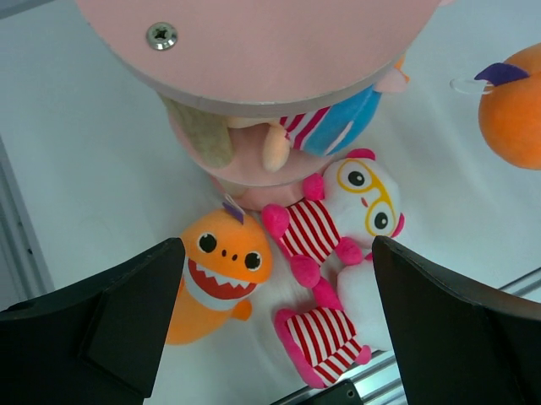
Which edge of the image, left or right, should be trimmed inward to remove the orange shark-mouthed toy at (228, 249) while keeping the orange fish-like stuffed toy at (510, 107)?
Left.
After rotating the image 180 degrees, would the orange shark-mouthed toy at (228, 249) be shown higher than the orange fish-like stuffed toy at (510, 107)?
Yes.
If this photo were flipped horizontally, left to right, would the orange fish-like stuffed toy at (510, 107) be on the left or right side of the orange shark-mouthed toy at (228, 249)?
Left.
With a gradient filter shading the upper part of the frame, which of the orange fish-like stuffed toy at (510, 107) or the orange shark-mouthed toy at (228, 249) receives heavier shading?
The orange fish-like stuffed toy.
